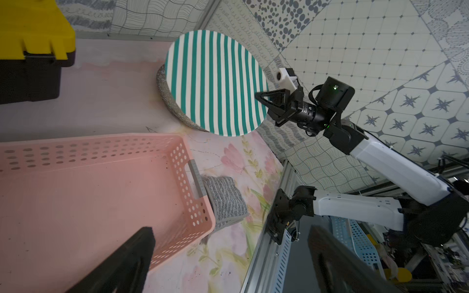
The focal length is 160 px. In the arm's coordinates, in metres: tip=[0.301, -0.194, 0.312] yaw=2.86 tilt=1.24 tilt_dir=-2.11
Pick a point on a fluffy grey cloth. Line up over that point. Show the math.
Fluffy grey cloth: pixel (228, 204)
Spot straight below the gripper: (129, 270)
Offset right in the picture ≈ 0.185 m
Offset up in the picture ≈ 0.136 m
Picture right, in the arm's axes = (cos(yaw), sin(yaw)) = (cos(2.86), sin(2.86)) = (-0.961, 0.278)
Picture up, in the arm's axes = (-sin(yaw), cos(yaw)) = (-0.278, -0.961)
Move = offset right × picture right + offset up × picture up = 0.185 × (-0.961, 0.278) + 0.136 × (-0.278, -0.961) = (-0.216, -0.079) m
Goal = tip + move = (0.301, -0.194) + (-0.216, -0.079) = (0.085, -0.273) m
Distance to move = √((-0.216)² + (-0.079)²) = 0.230 m
Already lined up (within 0.02 m)? 0.230 ≥ 0.02, so no
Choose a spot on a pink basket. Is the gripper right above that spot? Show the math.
Pink basket: pixel (83, 189)
Spot straight below the gripper: (129, 270)
Offset right in the picture ≈ -0.113 m
Offset up in the picture ≈ 0.104 m
Picture right, in the arm's axes = (cos(yaw), sin(yaw)) = (cos(2.86), sin(2.86)) = (-0.961, 0.278)
Picture up, in the arm's axes = (-sin(yaw), cos(yaw)) = (-0.278, -0.961)
Move = offset right × picture right + offset up × picture up = -0.113 × (-0.961, 0.278) + 0.104 × (-0.278, -0.961) = (0.080, -0.131) m
Goal = tip + move = (0.301, -0.194) + (0.080, -0.131) = (0.381, -0.325) m
Distance to move = √(0.080² + (-0.131)²) = 0.153 m
Lined up (within 0.02 m)? 0.153 ≥ 0.02, so no
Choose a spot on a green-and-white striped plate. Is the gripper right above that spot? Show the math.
Green-and-white striped plate: pixel (215, 76)
Spot straight below the gripper: (129, 270)
Offset right in the picture ≈ 0.027 m
Offset up in the picture ≈ 0.324 m
Picture right, in the arm's axes = (cos(yaw), sin(yaw)) = (cos(2.86), sin(2.86)) = (-0.961, 0.278)
Picture up, in the arm's axes = (-sin(yaw), cos(yaw)) = (-0.278, -0.961)
Move = offset right × picture right + offset up × picture up = 0.027 × (-0.961, 0.278) + 0.324 × (-0.278, -0.961) = (-0.116, -0.304) m
Goal = tip + move = (0.301, -0.194) + (-0.116, -0.304) = (0.185, -0.498) m
Distance to move = √((-0.116)² + (-0.304)²) = 0.325 m
Lined up (within 0.02 m)? 0.325 ≥ 0.02, so no
